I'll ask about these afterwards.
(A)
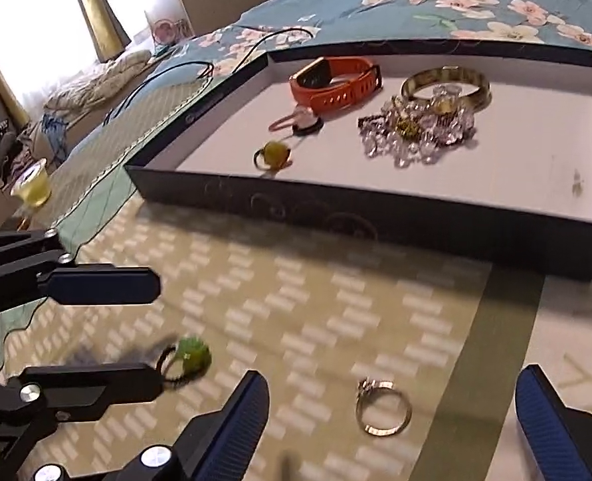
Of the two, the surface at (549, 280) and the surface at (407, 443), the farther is the surface at (549, 280).
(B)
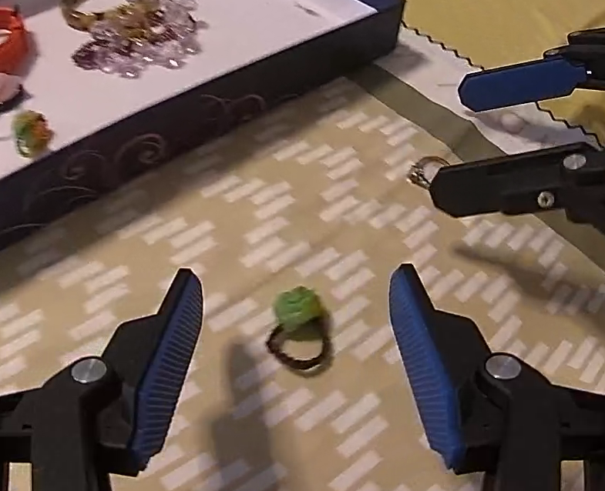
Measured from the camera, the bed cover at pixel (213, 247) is 164 mm away.
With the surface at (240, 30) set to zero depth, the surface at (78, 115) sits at -49 mm.
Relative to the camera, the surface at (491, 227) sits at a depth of 178 mm.
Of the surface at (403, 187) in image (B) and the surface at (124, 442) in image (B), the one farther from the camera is the surface at (403, 187) in image (B).
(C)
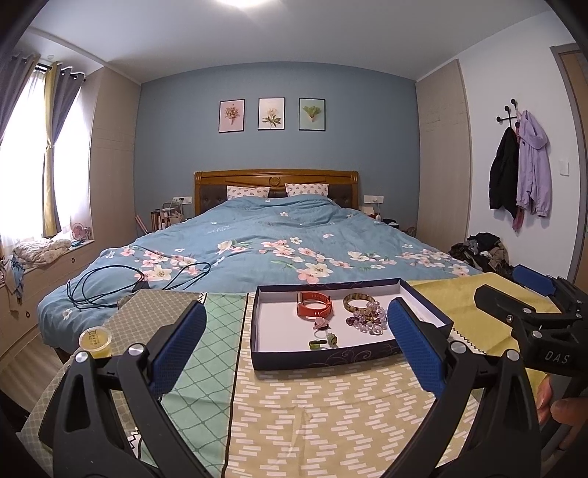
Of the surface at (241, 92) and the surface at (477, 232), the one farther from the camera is the surface at (241, 92).
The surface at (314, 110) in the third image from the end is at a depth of 285 mm.
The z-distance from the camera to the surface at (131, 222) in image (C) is 2294 mm.
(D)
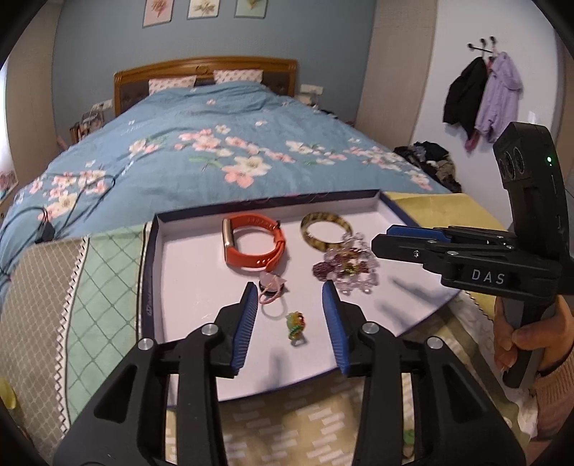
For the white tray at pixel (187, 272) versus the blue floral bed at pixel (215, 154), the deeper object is the blue floral bed.
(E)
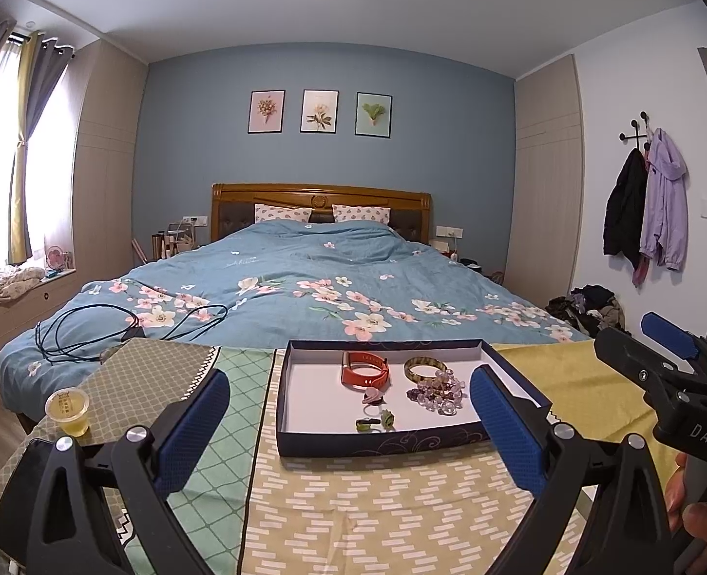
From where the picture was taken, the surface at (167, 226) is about 2307 mm away.
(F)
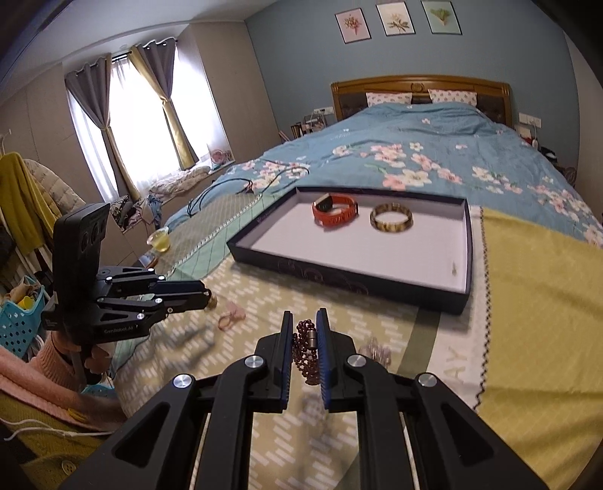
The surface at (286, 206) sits 405 mm from the camera.
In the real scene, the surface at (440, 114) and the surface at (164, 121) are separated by 2675 mm, point to point.
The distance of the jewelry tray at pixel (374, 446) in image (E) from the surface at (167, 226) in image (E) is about 2767 mm.
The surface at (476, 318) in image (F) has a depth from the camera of 164 mm.
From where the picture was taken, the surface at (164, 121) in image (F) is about 1881 mm away.
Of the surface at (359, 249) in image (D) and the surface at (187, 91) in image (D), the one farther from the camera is the surface at (187, 91) in image (D).
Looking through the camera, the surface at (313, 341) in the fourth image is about 155 mm away.
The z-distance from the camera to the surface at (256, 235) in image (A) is 219 mm.
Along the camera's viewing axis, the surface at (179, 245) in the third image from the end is 212 mm out.
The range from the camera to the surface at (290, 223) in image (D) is 262 mm.
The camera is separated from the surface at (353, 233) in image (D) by 264 mm.
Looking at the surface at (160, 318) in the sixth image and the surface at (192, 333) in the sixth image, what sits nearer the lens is the surface at (160, 318) in the sixth image.
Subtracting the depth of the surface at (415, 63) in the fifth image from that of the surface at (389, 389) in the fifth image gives -1737 mm.
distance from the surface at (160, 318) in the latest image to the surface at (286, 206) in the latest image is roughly 292 mm
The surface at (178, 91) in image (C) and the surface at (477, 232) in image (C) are 3583 mm apart.
